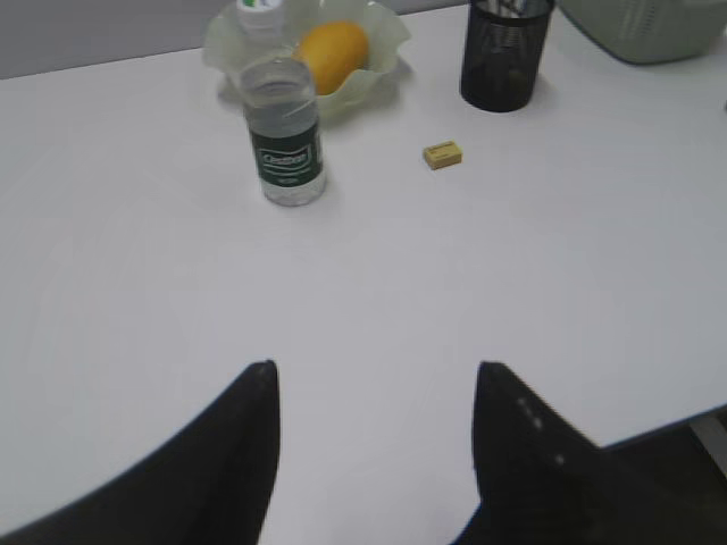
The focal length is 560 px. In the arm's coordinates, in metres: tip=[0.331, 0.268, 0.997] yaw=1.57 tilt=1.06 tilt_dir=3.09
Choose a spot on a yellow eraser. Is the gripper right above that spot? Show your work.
Yellow eraser: pixel (445, 153)
Where the gripper would land: below the image
Error right in the image ≈ 0.086 m
Error up in the image ≈ 0.343 m
Image right, in the arm's axes = (cos(yaw), sin(yaw)) = (cos(1.57), sin(1.57)) = (0.001, 1.000)
Image up, in the arm's axes = (-sin(yaw), cos(yaw)) = (-1.000, 0.001)
Move = error right × image right + error up × image up = 0.086 × (0.001, 1.000) + 0.343 × (-1.000, 0.001) = (-0.343, 0.086) m
Target = tip + move = (0.331, 0.268) + (-0.343, 0.086) = (-0.012, 0.354) m
Length of the move = √((-0.343)² + 0.086²) = 0.354 m
Lined up (within 0.02 m)? 0.354 ≥ 0.02, so no
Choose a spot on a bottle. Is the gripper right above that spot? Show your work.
Bottle: pixel (276, 87)
Where the gripper would land: below the image
Error right in the image ≈ -0.058 m
Error up in the image ≈ 0.296 m
Image right, in the arm's axes = (cos(yaw), sin(yaw)) = (cos(1.57), sin(1.57)) = (0.001, 1.000)
Image up, in the arm's axes = (-sin(yaw), cos(yaw)) = (-1.000, 0.001)
Move = error right × image right + error up × image up = -0.058 × (0.001, 1.000) + 0.296 × (-1.000, 0.001) = (-0.296, -0.058) m
Target = tip + move = (0.331, 0.268) + (-0.296, -0.058) = (0.035, 0.210) m
Length of the move = √((-0.296)² + (-0.058)²) = 0.302 m
Lined up (within 0.02 m)? 0.302 ≥ 0.02, so no
